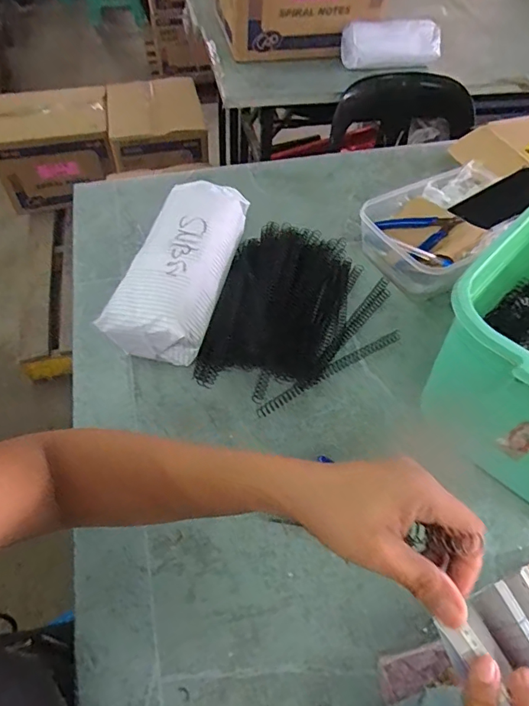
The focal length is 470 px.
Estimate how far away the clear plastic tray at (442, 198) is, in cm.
67.7
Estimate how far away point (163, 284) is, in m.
0.56
